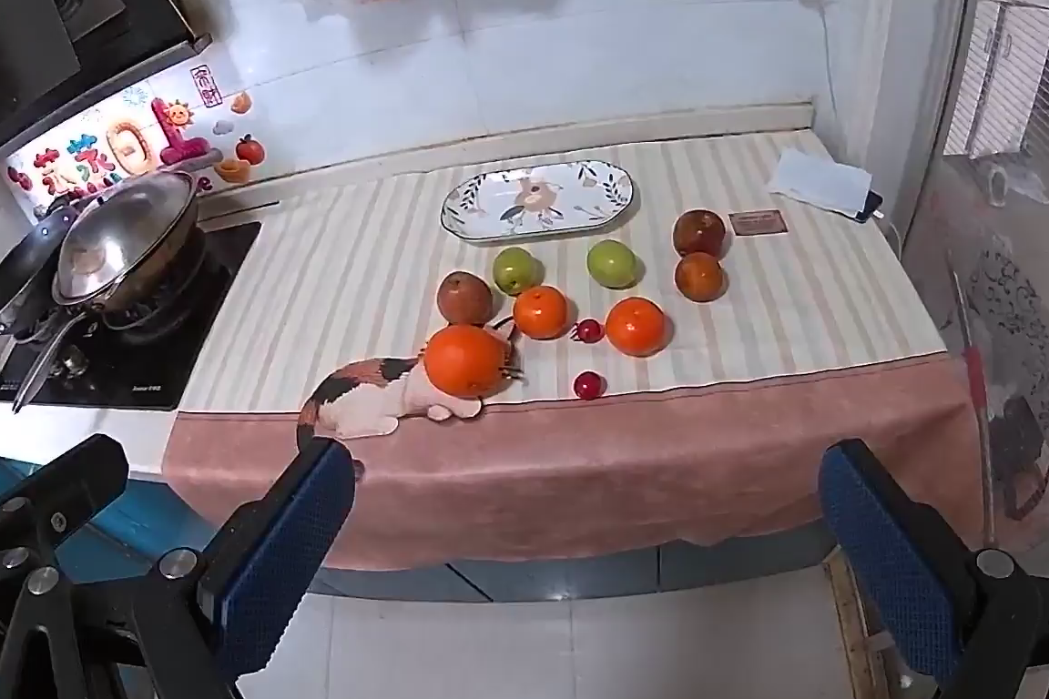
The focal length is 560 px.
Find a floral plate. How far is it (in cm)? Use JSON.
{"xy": [576, 195], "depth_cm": 81.3}
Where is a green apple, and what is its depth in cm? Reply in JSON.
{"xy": [612, 260], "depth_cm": 66.0}
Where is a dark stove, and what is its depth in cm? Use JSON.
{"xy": [136, 368], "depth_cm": 67.5}
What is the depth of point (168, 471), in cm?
54.9
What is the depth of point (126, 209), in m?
0.66
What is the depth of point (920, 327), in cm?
58.7
